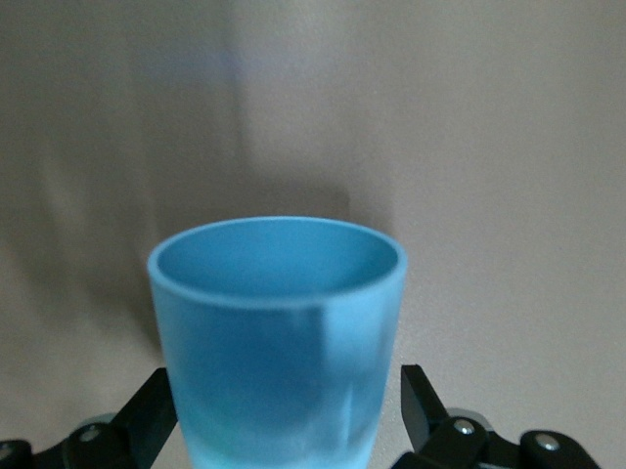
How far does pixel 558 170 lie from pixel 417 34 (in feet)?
0.279

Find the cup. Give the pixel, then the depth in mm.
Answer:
[279, 337], 102 mm

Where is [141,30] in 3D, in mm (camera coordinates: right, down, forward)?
(-65, -77, 140)

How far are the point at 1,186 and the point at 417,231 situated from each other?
0.548ft

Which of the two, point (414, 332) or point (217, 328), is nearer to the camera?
point (217, 328)

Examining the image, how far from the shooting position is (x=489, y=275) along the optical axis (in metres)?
0.170

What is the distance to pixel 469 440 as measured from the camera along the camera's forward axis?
0.323 ft

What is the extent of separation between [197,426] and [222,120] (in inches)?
4.30

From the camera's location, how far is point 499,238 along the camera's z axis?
6.60 inches

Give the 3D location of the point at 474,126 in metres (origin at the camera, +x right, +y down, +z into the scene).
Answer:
(0.067, -0.046, 0.158)

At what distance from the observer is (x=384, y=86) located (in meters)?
0.152

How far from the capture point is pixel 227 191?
153 millimetres

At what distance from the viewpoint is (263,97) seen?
0.487 feet

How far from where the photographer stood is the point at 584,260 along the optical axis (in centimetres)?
17.6

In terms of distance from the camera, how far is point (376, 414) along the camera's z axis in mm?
154

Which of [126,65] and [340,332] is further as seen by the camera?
[126,65]

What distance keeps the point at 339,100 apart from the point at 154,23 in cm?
7.5

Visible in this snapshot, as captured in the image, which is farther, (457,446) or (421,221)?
(421,221)
